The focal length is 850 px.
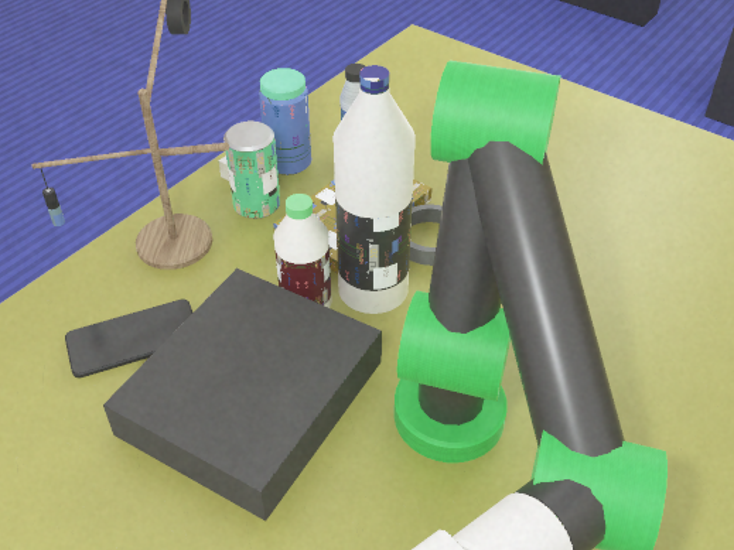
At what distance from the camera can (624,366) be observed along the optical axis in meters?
0.99

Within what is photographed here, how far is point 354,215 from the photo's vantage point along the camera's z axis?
939 mm

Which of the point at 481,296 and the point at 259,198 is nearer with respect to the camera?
the point at 481,296

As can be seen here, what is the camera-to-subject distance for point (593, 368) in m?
0.71

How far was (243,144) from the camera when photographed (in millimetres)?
1086

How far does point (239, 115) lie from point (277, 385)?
195.1cm

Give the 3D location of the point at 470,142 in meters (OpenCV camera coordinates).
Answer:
(0.090, -0.115, 0.739)

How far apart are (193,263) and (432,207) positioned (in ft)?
1.07

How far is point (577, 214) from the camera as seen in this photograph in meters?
1.18

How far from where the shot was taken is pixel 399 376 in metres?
0.84

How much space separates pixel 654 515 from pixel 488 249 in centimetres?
25.3

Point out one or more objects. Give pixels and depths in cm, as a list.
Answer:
- jar [287,118]: 116.1 cm
- bottle [303,252]: 95.7 cm
- can [252,168]: 110.3 cm
- phone [123,338]: 100.4 cm

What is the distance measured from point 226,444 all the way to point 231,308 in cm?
18.4

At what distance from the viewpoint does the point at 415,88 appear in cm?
140.0

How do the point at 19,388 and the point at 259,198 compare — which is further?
the point at 259,198

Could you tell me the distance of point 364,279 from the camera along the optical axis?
1.00 meters

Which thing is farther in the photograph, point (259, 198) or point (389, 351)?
point (259, 198)

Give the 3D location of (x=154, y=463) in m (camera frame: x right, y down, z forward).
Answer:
(-0.223, 0.198, 0.893)
